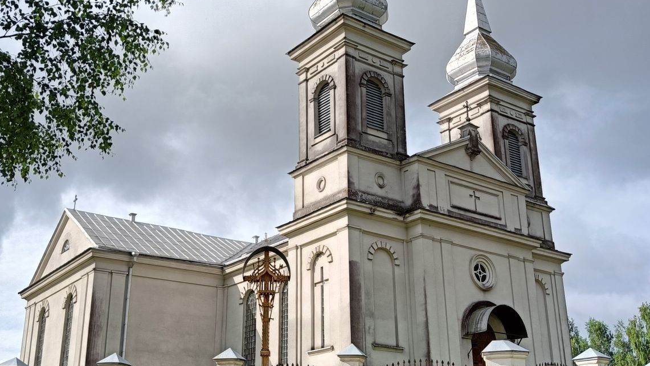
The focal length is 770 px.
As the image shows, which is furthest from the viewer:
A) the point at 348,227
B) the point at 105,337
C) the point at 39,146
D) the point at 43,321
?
the point at 43,321

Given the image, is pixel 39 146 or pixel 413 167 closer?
pixel 39 146

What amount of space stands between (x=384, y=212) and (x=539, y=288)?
7.70 metres

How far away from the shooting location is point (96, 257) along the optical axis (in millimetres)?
25089

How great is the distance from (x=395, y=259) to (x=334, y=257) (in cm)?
179

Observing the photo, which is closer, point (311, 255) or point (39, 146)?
point (39, 146)

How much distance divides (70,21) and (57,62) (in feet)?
2.15

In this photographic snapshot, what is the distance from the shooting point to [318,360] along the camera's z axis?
808 inches

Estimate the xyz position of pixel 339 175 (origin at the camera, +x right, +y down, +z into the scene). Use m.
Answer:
(0.41, -0.22, 21.79)

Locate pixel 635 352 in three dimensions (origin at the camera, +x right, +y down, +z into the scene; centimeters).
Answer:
(1824, 996, 4542)

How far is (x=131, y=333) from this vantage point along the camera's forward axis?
82.8ft

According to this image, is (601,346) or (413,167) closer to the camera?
(413,167)

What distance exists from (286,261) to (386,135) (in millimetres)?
5011

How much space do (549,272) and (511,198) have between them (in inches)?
135

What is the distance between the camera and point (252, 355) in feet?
83.3

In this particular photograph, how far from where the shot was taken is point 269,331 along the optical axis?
77.5 feet

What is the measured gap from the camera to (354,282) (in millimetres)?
20329

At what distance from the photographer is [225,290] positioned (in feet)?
91.0

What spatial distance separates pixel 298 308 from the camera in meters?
21.8

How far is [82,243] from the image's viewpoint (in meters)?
26.6

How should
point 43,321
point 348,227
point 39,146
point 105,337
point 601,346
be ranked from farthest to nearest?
point 601,346, point 43,321, point 105,337, point 348,227, point 39,146

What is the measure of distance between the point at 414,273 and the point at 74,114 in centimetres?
1192

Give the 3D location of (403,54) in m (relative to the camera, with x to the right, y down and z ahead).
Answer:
(2.48, -4.09, 24.38)
